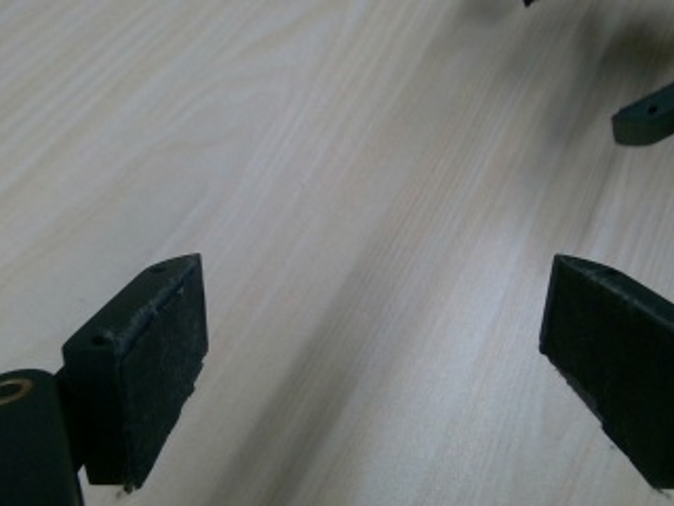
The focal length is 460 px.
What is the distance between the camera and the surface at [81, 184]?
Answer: approx. 175 millimetres
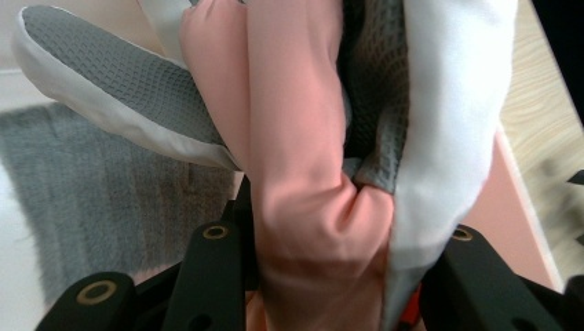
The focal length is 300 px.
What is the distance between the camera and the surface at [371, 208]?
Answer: approx. 63 millimetres
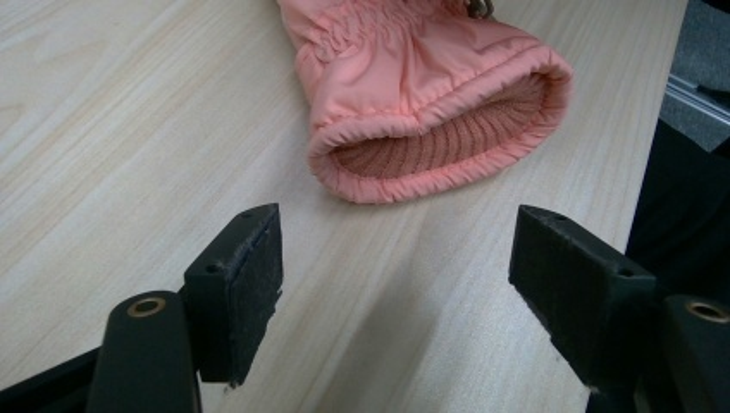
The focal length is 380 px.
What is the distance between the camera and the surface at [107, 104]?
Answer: approx. 149 millimetres
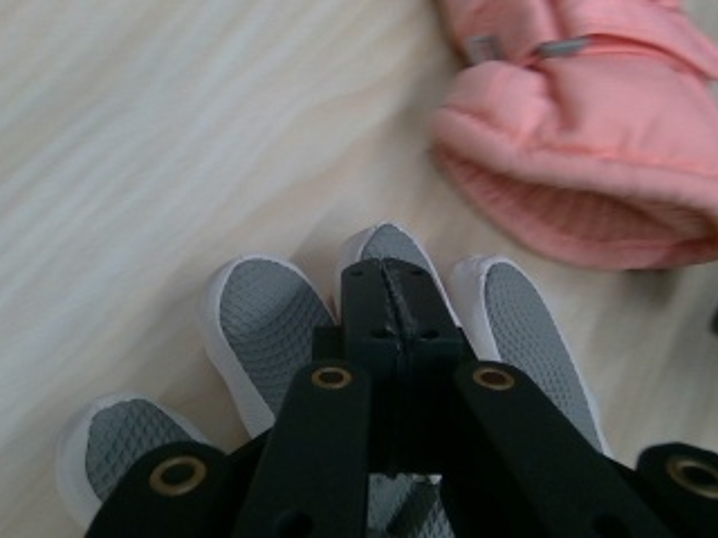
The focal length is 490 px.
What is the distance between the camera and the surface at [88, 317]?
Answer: approx. 116 millimetres
